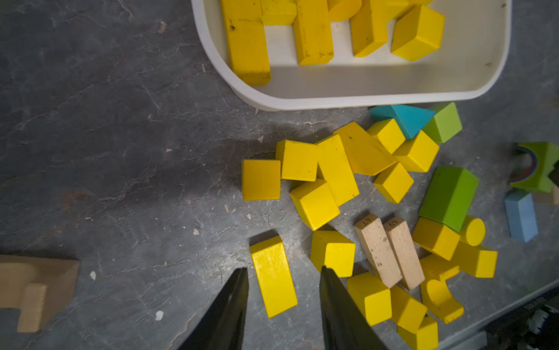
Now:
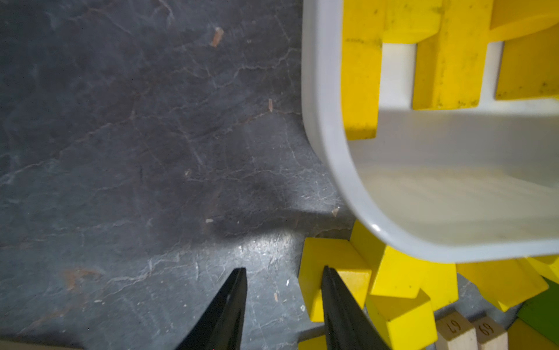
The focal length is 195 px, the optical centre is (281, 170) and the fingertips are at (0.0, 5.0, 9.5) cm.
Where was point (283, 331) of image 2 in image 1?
[236, 237]
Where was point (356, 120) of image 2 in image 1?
[254, 67]
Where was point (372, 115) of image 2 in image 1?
[265, 64]
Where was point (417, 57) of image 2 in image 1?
[294, 32]
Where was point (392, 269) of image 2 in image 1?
[293, 158]
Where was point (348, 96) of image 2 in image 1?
[246, 53]
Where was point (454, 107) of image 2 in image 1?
[320, 59]
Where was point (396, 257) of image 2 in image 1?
[294, 148]
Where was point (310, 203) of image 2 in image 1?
[241, 134]
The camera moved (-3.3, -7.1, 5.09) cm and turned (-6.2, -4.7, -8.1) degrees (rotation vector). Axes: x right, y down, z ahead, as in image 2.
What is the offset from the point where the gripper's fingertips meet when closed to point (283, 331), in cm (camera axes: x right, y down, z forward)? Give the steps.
Match in image 1: (236, 237)
Lens distortion: small
With the camera's turn undone = (236, 237) rotated by (6.2, 4.7, 8.1) degrees = (246, 208)
Shift in y = 208 - 331 = -123 px
Pixels from centre = 208 - 170 = 38 px
Depth = (focal length * move down - pixels from centre * move ahead) / shift = (195 * (-7.1) - 38 * 5.09) / (-123) = (-1384.5 - 193.42) / (-123) = -1577.92 / (-123) = 12.8 cm
Right of the camera ≈ 0.1 cm
Down from the camera ≈ 9.9 cm
From the fingertips = (right, down, depth) - fingertips = (0.1, 9.9, 12.8) - (0.0, 5.0, 9.5) = (0.1, 4.9, 3.3) cm
Is that point where the fingertips would close? no
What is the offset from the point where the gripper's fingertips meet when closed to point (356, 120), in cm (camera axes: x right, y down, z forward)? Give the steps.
Match in image 1: (254, 67)
Lens distortion: small, but non-square pixels can throw off triangulation
Depth ≈ 9.5 cm
Right of the camera ≈ 3.6 cm
Down from the camera ≈ -2.3 cm
From the fingertips = (right, down, depth) - fingertips = (3.6, -2.3, 9.5) - (0.0, 5.0, 9.5) = (3.6, -7.3, 0.0) cm
Is that point where the fingertips would close? no
